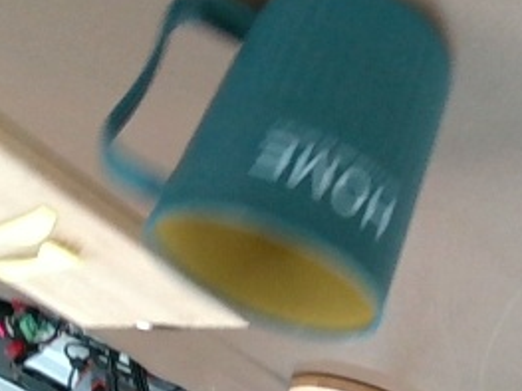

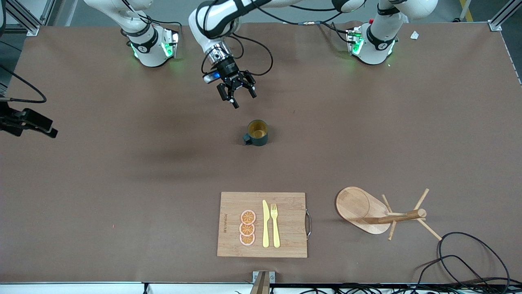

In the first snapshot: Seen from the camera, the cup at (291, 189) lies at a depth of 21 cm.
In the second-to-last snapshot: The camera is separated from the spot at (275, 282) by 25 cm.
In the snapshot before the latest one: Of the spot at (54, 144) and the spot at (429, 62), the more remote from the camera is the spot at (54, 144).
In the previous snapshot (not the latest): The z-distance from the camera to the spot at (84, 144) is 43 cm.
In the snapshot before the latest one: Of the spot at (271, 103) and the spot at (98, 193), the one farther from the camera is the spot at (98, 193).
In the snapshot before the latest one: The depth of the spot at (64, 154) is 45 cm.
